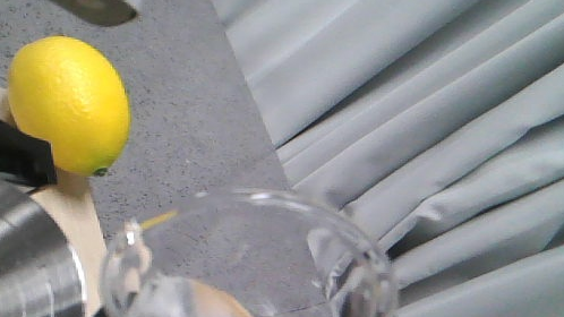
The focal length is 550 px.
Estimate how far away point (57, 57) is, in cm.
31.1
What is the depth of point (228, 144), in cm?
59.3
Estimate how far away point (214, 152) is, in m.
0.560
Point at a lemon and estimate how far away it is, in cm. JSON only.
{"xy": [67, 93], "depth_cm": 30.4}
